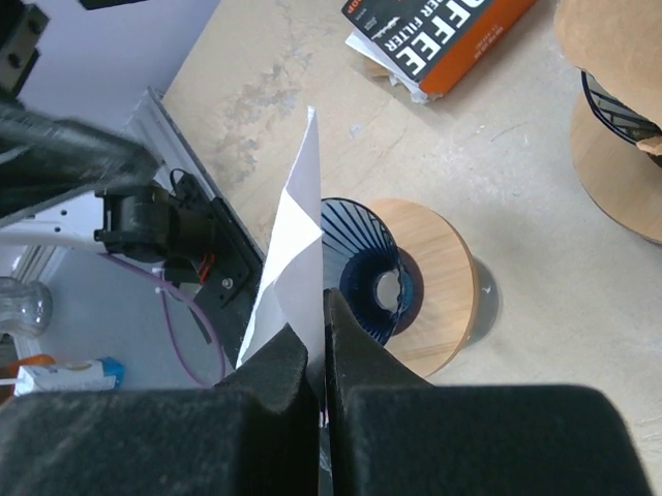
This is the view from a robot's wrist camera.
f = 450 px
From the camera's viewpoint, the closer of point x=310, y=238 and point x=35, y=274 is point x=310, y=238.
Point x=123, y=307 sits 27.6 inches from the camera.
From where the picture was taken, point x=617, y=144 is about 8.9 inches away.
Point x=184, y=335 is at a depth of 24.1 inches.
The z-distance from the camera to point x=99, y=364 is 26.2 inches.
Point x=246, y=247 has a depth from the camera of 21.8 inches.
